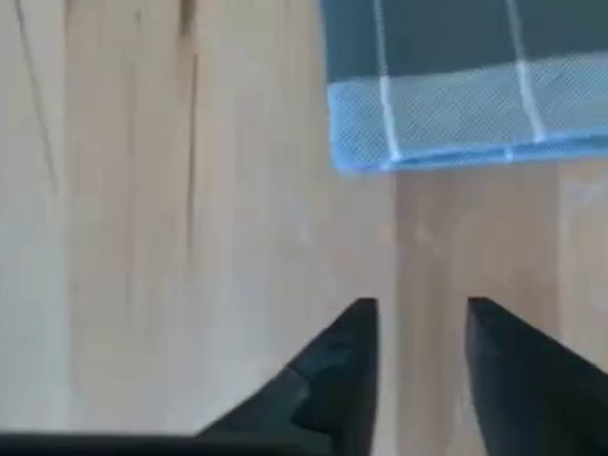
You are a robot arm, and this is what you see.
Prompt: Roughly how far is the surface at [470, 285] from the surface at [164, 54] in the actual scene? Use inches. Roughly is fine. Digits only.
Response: 4

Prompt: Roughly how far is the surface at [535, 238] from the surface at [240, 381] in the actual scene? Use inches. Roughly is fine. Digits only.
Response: 3

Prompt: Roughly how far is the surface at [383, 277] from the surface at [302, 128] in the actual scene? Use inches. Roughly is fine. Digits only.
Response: 2

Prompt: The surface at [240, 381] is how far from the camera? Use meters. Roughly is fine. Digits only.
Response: 0.15

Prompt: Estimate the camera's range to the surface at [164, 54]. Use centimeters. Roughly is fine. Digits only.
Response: 15

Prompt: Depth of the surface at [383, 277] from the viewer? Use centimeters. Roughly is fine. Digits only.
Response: 14

